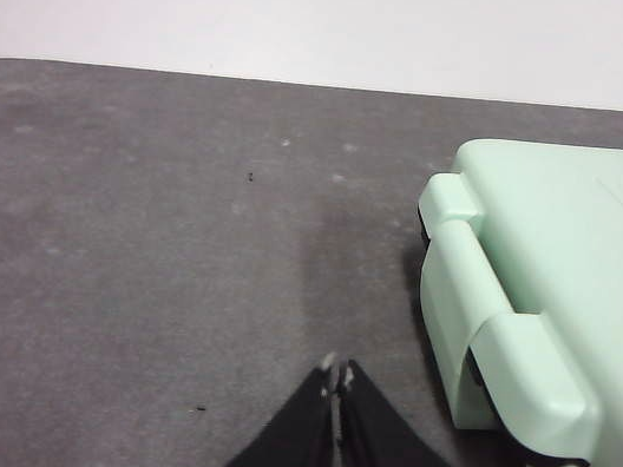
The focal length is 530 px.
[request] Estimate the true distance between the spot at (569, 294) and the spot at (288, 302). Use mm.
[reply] About 166 mm
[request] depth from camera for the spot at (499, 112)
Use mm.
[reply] About 675 mm
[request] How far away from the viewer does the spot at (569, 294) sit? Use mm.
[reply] About 207 mm
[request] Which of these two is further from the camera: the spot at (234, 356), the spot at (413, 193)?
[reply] The spot at (413, 193)
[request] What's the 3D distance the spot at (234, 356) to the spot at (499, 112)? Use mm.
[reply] About 529 mm
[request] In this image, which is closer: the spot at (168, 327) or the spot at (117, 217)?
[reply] The spot at (168, 327)
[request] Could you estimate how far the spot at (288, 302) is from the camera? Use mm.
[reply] About 324 mm
